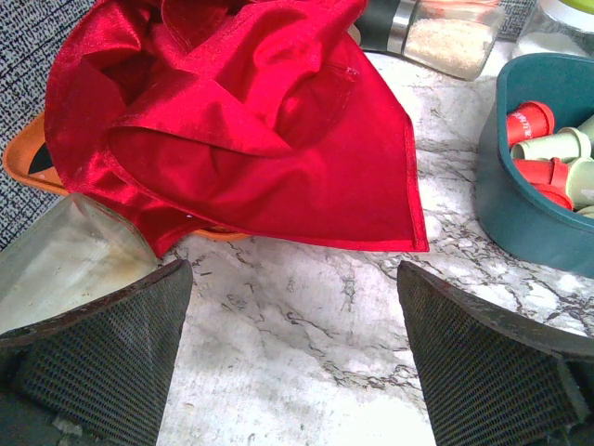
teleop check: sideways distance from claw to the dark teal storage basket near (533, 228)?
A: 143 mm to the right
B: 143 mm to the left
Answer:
A
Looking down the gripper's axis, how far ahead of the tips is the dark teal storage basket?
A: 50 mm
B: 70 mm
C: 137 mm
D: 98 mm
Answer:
A
